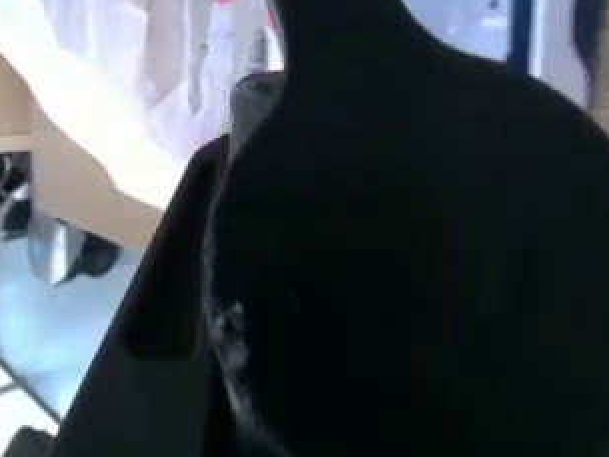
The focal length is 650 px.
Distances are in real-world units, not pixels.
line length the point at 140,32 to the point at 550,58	14.1 inches
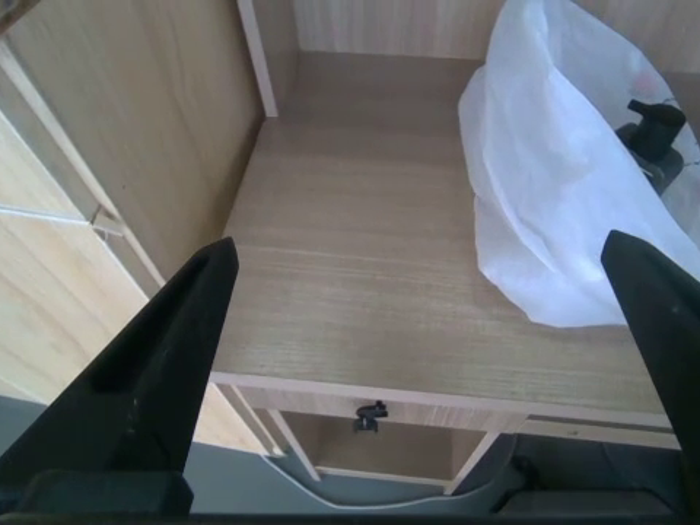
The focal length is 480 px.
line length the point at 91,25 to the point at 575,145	13.7 inches
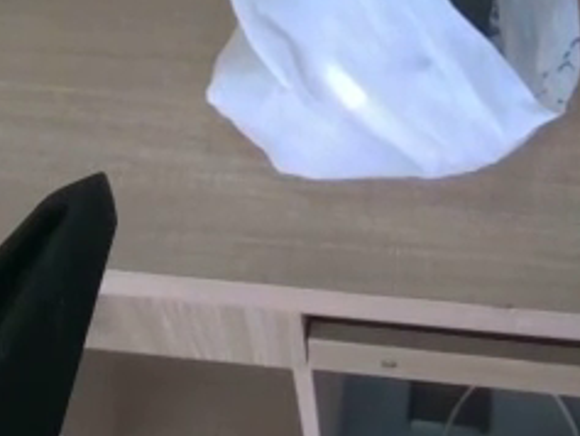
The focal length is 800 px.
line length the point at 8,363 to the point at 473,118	14.0 inches
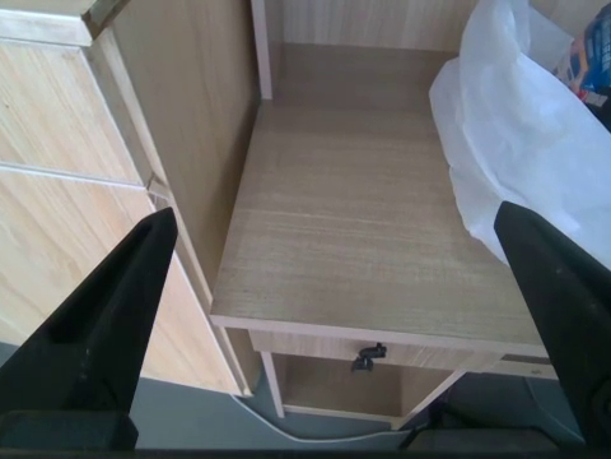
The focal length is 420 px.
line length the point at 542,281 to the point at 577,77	17.7 inches
